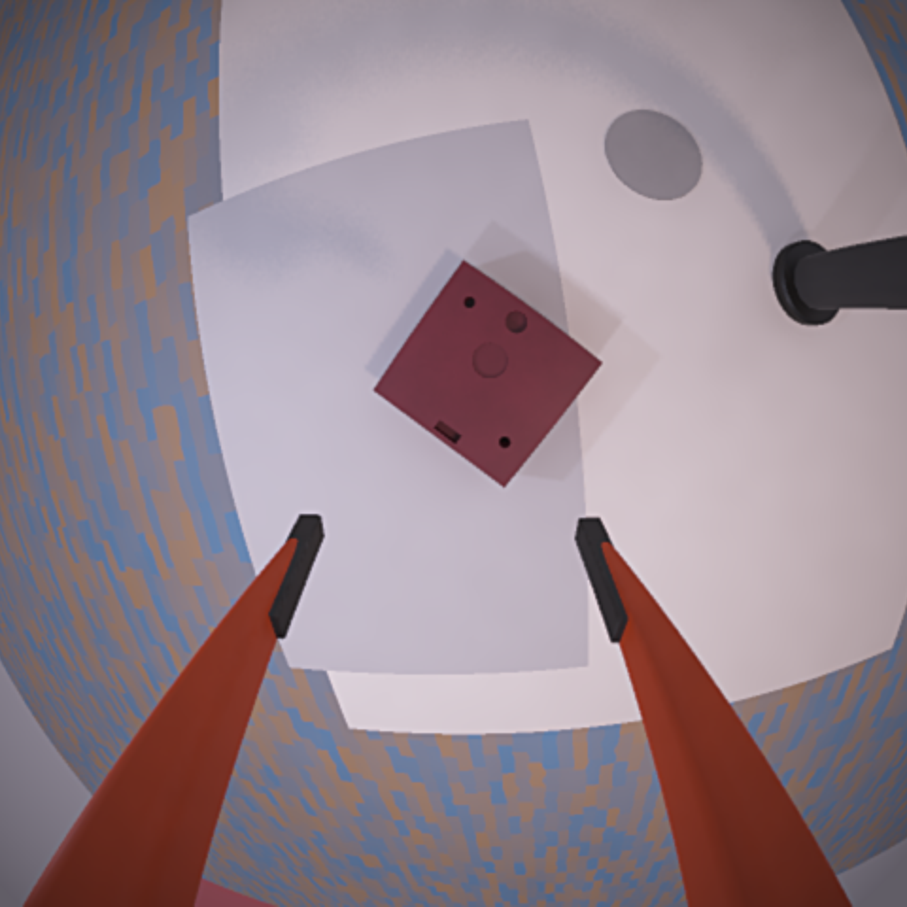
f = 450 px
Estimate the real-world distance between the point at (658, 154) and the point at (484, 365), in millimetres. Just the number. 284
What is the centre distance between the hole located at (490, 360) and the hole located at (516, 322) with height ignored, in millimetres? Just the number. 40
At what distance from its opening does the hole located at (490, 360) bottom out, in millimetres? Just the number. 3
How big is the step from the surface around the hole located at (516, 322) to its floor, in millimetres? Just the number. 9
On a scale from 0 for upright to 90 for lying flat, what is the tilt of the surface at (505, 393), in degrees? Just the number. 90
